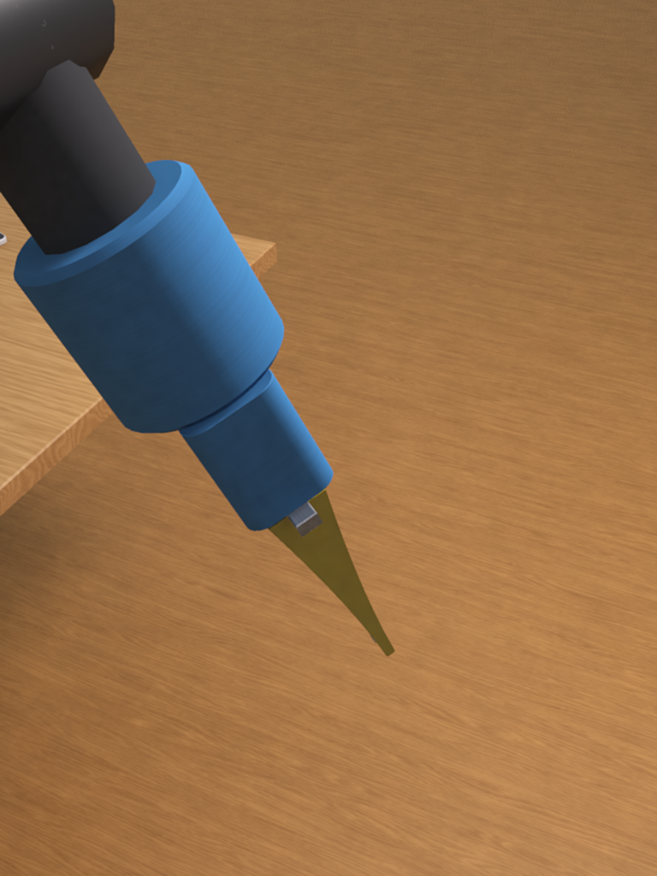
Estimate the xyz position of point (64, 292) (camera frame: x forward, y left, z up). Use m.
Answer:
(0.343, 0.087, 0.048)

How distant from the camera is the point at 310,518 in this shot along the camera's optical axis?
1.287ft

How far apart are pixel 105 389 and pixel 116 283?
1.93 inches

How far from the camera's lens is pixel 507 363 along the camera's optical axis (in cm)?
237.1

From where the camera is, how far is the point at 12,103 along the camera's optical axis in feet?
1.023

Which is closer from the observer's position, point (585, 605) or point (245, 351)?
point (245, 351)

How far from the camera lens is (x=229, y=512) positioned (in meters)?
2.000

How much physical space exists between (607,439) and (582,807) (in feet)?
2.842

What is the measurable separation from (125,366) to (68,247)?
44 millimetres

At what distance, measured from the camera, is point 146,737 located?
1.600 metres

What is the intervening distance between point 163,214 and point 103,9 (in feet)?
0.218

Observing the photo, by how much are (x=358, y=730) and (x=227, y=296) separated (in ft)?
4.381

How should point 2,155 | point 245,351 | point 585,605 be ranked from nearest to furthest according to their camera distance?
point 2,155 < point 245,351 < point 585,605

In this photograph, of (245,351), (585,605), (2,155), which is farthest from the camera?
(585,605)

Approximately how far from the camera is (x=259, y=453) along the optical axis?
38.3 cm

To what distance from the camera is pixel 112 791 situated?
5.011 feet

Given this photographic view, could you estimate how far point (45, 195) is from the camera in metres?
0.335

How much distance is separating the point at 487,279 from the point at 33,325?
5.471ft

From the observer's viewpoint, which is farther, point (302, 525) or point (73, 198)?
point (302, 525)

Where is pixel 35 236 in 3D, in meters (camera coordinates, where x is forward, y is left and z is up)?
(0.351, 0.099, 0.068)

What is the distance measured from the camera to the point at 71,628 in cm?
178.0

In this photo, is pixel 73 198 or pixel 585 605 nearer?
pixel 73 198

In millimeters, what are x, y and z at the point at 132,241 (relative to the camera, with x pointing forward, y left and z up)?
(336, 63, 63)
